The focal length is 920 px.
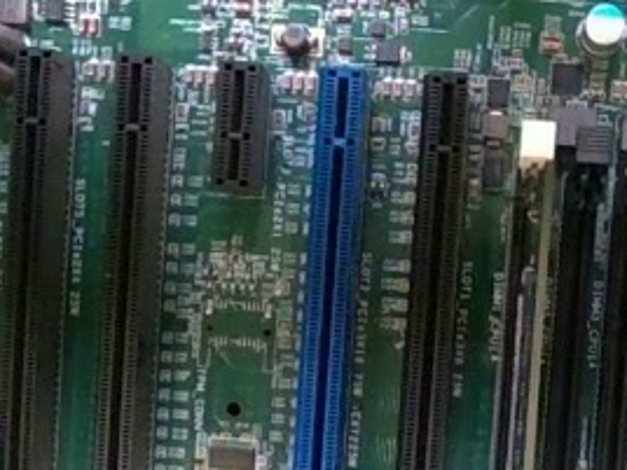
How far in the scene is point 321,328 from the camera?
184 mm

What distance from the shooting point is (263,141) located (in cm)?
19.2

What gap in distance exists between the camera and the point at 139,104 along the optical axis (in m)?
0.19

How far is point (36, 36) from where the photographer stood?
20.5 centimetres

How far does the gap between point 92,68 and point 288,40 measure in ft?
0.14

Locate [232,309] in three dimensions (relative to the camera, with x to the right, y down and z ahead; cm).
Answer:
(-1.6, 1.6, 19.4)

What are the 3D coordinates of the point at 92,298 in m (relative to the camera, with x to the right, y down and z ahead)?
(-0.045, 0.014, 0.199)

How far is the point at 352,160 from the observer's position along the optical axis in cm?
18.5

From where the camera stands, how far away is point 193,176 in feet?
0.65

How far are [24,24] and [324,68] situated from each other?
6.4 cm

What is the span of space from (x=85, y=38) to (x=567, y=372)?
121 millimetres

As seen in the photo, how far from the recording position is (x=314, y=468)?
182 millimetres

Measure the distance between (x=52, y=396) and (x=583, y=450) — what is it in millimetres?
110

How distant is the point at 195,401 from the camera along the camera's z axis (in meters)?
0.19

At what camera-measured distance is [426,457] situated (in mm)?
180

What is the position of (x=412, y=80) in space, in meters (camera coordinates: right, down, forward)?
(0.021, -0.031, 0.192)

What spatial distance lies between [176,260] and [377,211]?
0.141 ft

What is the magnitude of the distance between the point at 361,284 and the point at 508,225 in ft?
0.11
